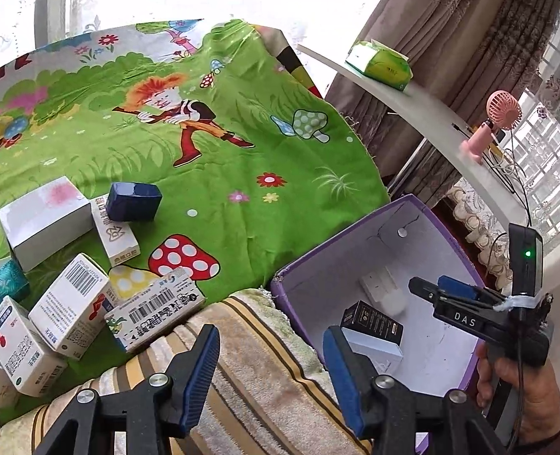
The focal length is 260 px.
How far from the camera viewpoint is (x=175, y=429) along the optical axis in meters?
0.054

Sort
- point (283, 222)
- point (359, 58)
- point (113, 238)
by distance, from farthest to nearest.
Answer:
point (359, 58) → point (283, 222) → point (113, 238)

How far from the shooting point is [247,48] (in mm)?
381

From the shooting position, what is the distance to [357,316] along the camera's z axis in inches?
12.26

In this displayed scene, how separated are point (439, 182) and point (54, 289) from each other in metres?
1.593

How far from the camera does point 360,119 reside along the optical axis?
101.2 cm

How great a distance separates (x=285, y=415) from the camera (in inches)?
4.21

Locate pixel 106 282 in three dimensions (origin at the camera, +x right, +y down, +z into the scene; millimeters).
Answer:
(-121, 35, 149)

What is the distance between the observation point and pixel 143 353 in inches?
5.49

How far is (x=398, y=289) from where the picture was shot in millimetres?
392

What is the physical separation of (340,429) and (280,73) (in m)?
0.447

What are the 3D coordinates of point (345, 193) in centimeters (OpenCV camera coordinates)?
(8.5, -4.6, 33.0)

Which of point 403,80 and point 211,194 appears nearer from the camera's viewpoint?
point 211,194

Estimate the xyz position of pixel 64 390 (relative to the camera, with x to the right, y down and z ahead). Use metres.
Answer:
(-0.168, 0.118, 0.117)

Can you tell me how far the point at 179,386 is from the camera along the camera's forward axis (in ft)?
0.221

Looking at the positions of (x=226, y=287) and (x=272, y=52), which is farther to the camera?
(x=272, y=52)

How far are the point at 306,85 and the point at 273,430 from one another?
0.433m

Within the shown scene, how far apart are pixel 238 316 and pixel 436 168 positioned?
1468 mm

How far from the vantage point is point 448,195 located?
1.439 meters

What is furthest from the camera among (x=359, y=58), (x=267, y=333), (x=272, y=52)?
(x=359, y=58)

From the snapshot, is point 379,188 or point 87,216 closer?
point 87,216

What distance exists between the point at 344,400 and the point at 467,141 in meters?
0.609

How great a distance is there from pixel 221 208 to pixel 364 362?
21.7cm
